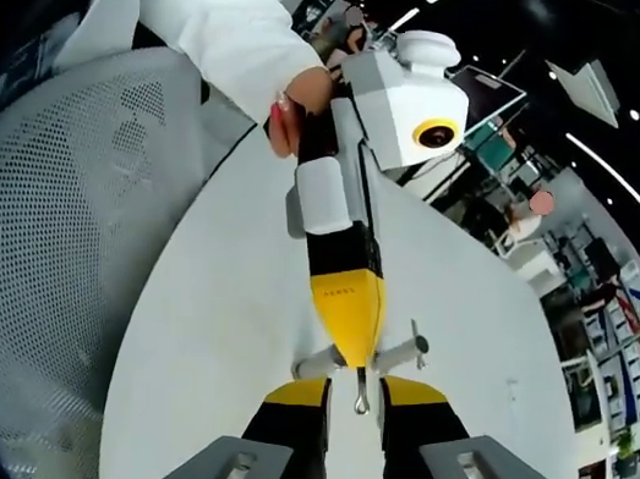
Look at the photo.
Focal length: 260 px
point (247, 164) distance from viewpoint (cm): 35.7
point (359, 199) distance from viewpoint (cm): 11.2
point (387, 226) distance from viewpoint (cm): 43.7
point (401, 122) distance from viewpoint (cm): 12.6
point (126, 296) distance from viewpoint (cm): 19.2
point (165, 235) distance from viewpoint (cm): 24.4
